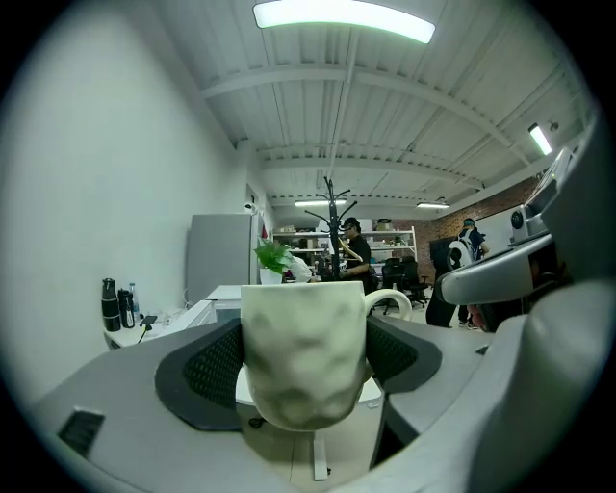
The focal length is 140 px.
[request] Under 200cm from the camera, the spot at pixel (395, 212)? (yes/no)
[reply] no
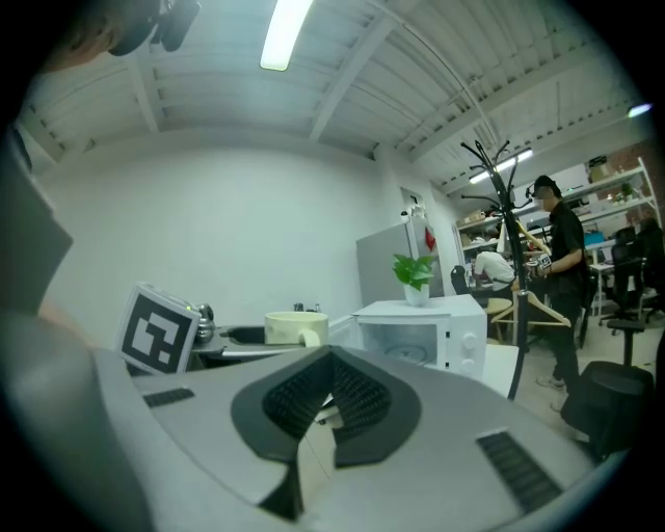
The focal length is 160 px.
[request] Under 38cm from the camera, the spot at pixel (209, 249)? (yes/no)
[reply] no
